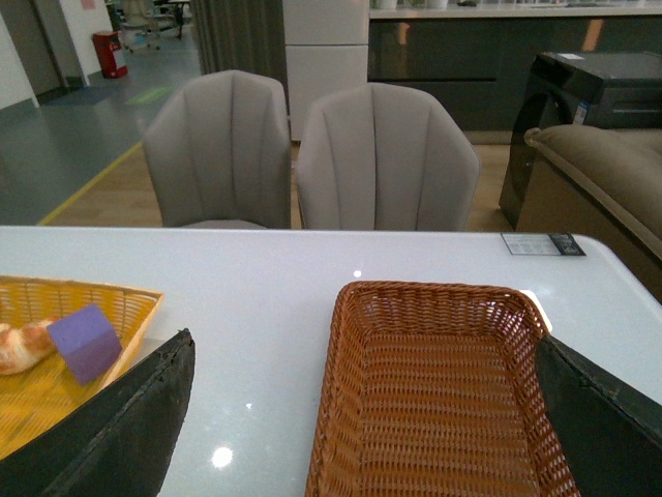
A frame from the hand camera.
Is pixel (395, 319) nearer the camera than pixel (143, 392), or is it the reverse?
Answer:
pixel (143, 392)
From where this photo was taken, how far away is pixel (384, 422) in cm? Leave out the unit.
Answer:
44.5
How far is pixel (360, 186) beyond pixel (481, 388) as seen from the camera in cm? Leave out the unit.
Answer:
55.4
